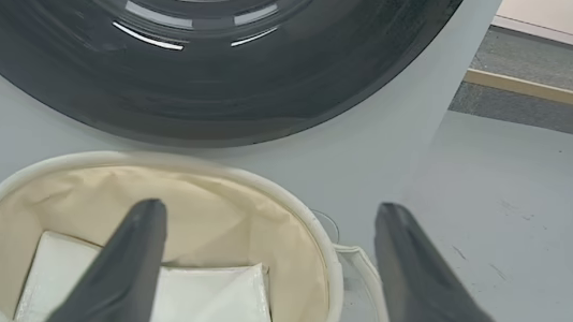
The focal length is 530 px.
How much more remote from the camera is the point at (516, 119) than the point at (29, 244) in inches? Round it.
32 in
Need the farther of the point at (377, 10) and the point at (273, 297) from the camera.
The point at (273, 297)
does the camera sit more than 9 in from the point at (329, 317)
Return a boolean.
True
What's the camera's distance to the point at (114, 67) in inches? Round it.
19 in
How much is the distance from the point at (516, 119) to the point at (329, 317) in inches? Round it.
42 in
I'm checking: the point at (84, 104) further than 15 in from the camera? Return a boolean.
True
